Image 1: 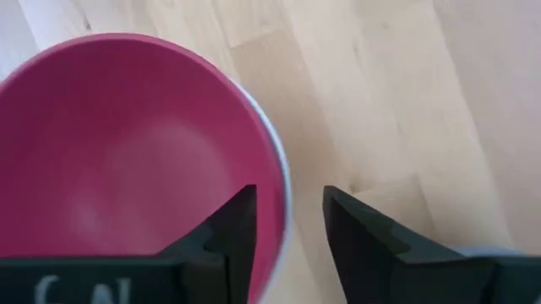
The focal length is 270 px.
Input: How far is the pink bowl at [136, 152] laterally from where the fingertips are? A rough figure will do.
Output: Roughly 9 cm left for the pink bowl at [136, 152].
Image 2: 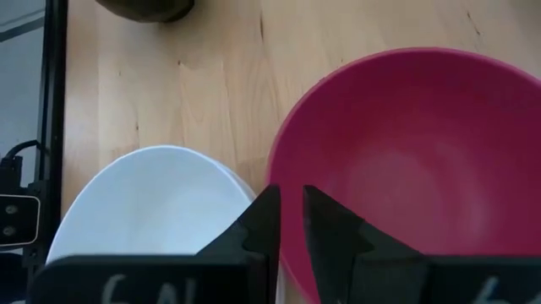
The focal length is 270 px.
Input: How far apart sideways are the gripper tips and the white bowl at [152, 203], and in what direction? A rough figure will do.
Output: 10 cm left, approximately.
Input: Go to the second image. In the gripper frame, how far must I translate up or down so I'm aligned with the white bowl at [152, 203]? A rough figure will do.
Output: 6 cm down in the tool frame.
